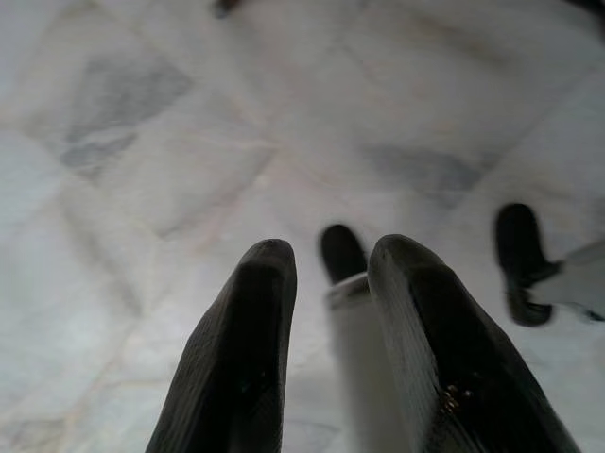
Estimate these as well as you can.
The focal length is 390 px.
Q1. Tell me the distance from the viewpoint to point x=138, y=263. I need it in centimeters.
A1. 66.4 centimeters

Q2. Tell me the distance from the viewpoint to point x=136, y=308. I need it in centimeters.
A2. 66.6 centimeters

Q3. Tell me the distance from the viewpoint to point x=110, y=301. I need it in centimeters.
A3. 66.9 centimeters

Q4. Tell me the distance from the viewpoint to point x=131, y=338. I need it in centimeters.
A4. 66.9 centimeters

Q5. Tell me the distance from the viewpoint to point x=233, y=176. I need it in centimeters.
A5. 64.8 centimeters

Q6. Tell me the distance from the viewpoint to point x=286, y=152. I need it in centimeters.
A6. 64.2 centimeters

